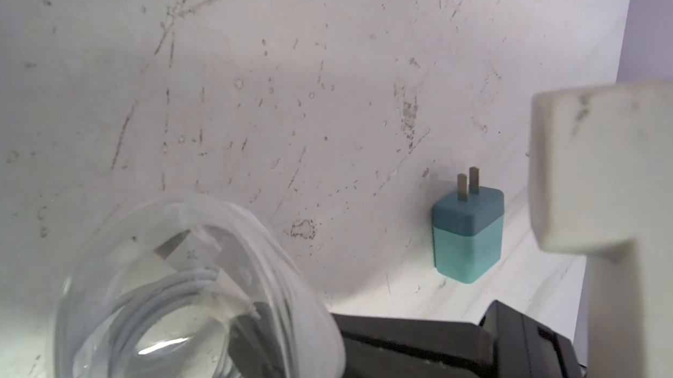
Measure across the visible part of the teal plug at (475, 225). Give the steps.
Real span ≈ 4.2 cm
Edge pixels: (433, 225), (502, 225)
Apparent span = 502 - 433 = 69 px
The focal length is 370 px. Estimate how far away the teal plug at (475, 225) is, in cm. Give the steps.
Depth = focal length * real span / apparent span = 370 * 4.2 / 69 = 22.5 cm
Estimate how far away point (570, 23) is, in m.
0.303
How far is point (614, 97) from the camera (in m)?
0.061
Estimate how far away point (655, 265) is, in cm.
6.2
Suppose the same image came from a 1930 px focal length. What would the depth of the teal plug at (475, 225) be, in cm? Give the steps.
Depth = focal length * real span / apparent span = 1930 * 4.2 / 69 = 117.5 cm
